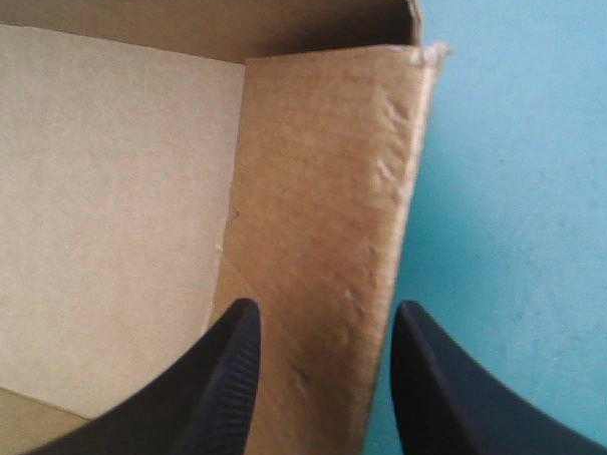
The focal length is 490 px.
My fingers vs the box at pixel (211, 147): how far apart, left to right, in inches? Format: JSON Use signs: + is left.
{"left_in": 2.0}
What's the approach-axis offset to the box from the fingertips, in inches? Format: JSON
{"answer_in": 4.3}
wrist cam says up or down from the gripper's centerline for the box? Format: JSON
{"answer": "up"}
